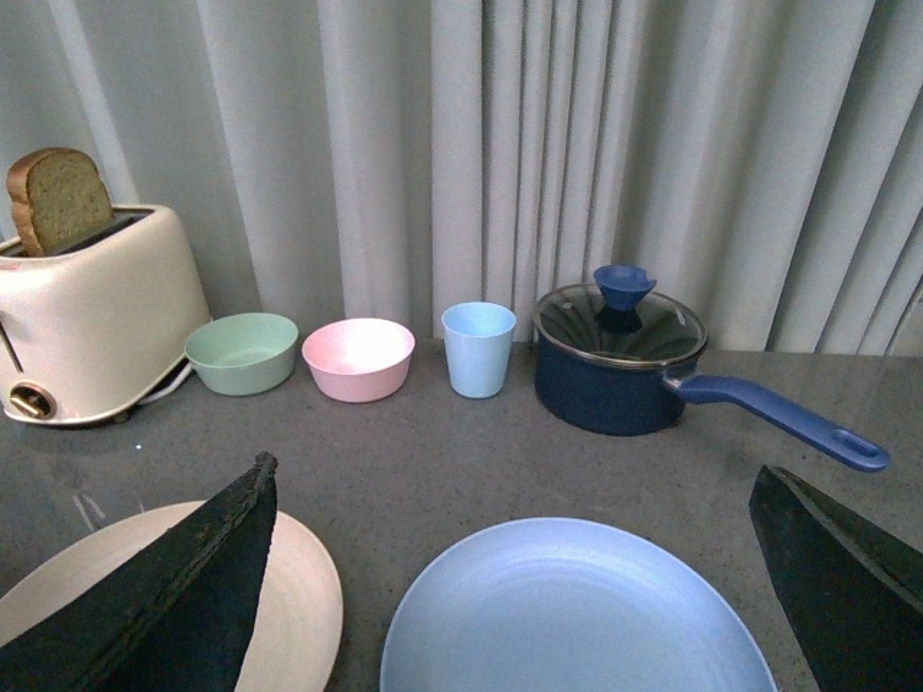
What is the Euclidean distance from the gripper fingertips to the light blue plate located at (537, 604)? -> 32.0 centimetres.
Does the TCP fall short of the long handle located at (834, 440) after 20 centimetres along its heading? -> Yes.
In the camera on the hand, the cream plate located at (293, 649) is how much up or down from the gripper center line? -> 25.8 centimetres down.
Looking down the gripper's axis, how far ahead of the tips is the cream plate located at (293, 649)? -> 13.2 centimetres.
Which way is the long handle located at (834, 440) from the gripper, left or right? -> Right.
teleop check: sideways distance from claw to the cream plate located at (293, 649)? -> 11.0 centimetres left.
Current distance from fingertips to the dark blue saucepan located at (620, 346)? -> 44.4 centimetres.
